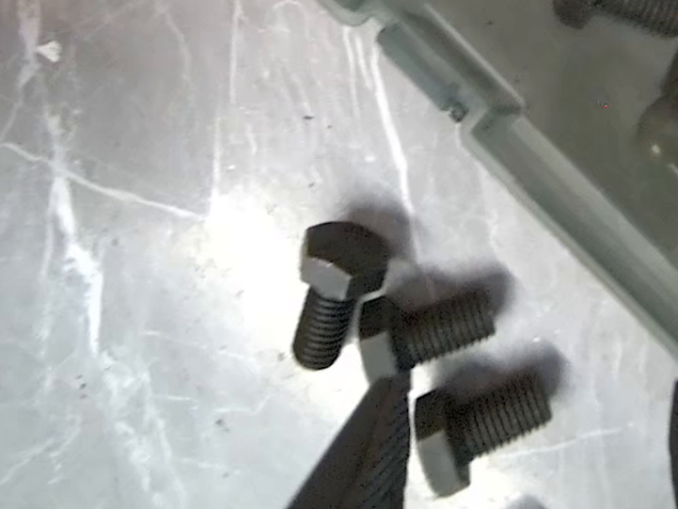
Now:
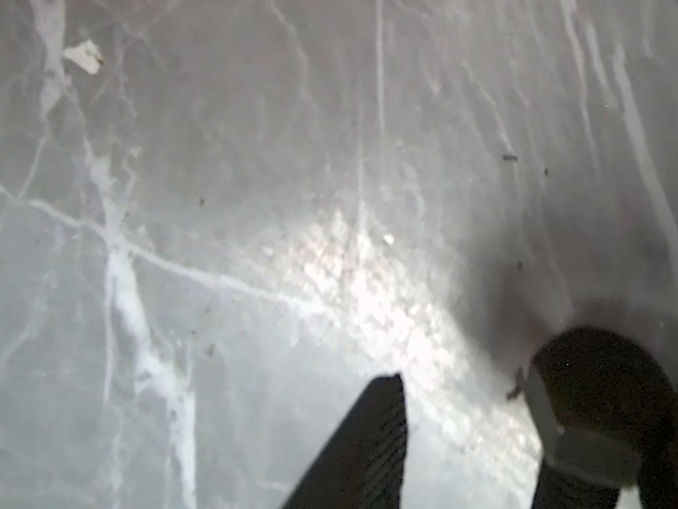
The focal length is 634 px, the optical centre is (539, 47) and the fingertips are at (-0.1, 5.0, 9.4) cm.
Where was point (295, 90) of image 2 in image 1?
[181, 75]
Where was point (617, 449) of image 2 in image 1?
[336, 273]
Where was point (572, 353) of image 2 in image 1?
[332, 232]
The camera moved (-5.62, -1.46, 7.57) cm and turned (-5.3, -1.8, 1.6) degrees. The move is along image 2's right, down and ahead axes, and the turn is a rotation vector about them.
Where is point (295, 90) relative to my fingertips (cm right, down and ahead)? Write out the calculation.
Same point in image 1: (181, 75)
Lens distortion: small
Corrected for the turn = (181, 75) rotated by (5.3, 1.8, -1.6) degrees = (207, 26)
Parallax in x = 207 − 295 = -88 px
Pixels from centre = 207 − 539 = -332 px
Depth = (focal length × move right − pixels from centre × move ahead) / parallax = (634 × (-5.62) − (-332) × 7.57) / (-88) = (-3563.08 − (-2513.24)) / (-88) = -1049.84 / (-88) = 11.9 cm
Right of the camera = (x − centre x) × depth / focal length = (295 − 539) × 11.9 / 634 = -4.6 cm
Down from the camera = (y − centre y) × depth / focal length = (90 − 47) × 11.9 / 634 = 0.8 cm
Offset = (right, down, depth) − fingertips = (-4.6, 0.8, 11.9) − (-0.1, 5.0, 9.4) = (-4.5, -4.2, 2.5) cm
Between the fingers? no
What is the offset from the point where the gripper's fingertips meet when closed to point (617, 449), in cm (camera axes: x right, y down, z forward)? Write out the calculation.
Same point in image 1: (336, 273)
Lens distortion: small
Corrected for the turn = (336, 273) rotated by (5.3, 1.8, -1.6) degrees = (368, 212)
Parallax in x = 368 − 617 = -249 px
Pixels from centre = 368 − 539 = -171 px
Depth = (focal length × move right − pixels from centre × move ahead) / parallax = (634 × (-5.62) − (-171) × 7.57) / (-249) = (-3563.08 − (-1294.47)) / (-249) = -2268.61 / (-249) = 9.1 cm
Right of the camera ≈ 1.1 cm
Down from the camera ≈ 5.4 cm
Offset = (right, down, depth) − fingertips = (1.1, 5.4, 9.1) − (-0.1, 5.0, 9.4) = (1.2, 0.4, -0.3) cm
Between the fingers? yes
